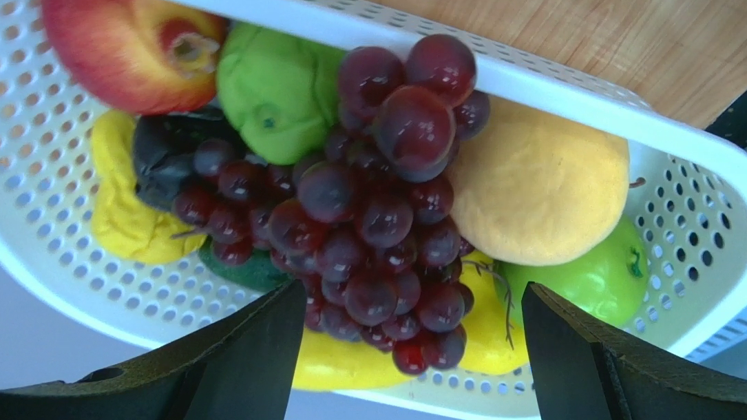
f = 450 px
Do you see a white basket anywhere?
Yes.
What distance lies between the red apple and the tips of the gripper, in cm? Leave out the unit.
14
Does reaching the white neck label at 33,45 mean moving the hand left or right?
Not found.
